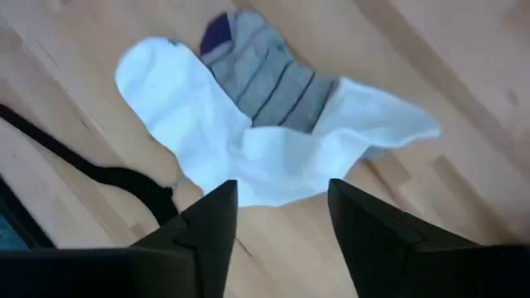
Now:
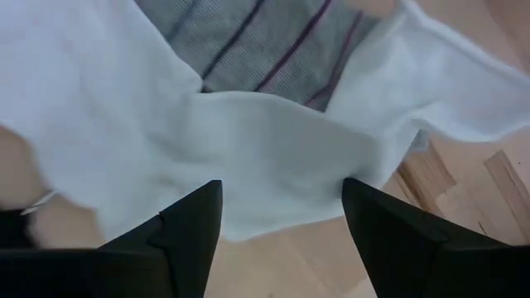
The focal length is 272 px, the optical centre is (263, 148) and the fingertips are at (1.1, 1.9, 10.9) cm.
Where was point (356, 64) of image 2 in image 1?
[326, 111]
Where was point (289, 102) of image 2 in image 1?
[295, 130]
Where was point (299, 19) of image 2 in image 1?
[297, 89]
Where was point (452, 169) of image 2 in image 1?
[408, 168]
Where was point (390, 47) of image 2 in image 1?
[342, 101]
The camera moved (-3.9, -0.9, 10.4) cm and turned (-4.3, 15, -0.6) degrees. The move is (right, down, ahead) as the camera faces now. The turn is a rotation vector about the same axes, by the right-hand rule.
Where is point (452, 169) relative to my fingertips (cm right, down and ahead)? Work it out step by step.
Match in image 1: (408, 168)
Lens distortion: small
Corrected for the turn = (408, 168) rotated by (4.3, -15, 0.6) degrees = (326, 148)
Parallax in x = 326 - 452 = -126 px
Pixels from centre = 326 - 263 = 63 px
Depth = (focal length · move right - pixels from centre · move ahead) / parallax = (272 · (-3.9) - 63 · 10.4) / (-126) = (-1060.8 - 655.2) / (-126) = -1716 / (-126) = 13.6 cm
Right of the camera ≈ 9.6 cm
Down from the camera ≈ 1.1 cm
Offset = (right, down, depth) - fingertips = (9.6, 1.1, 13.6) - (1.1, 1.9, 10.9) = (8.5, -0.8, 2.7) cm
Would the fingertips close on that exact spot? no
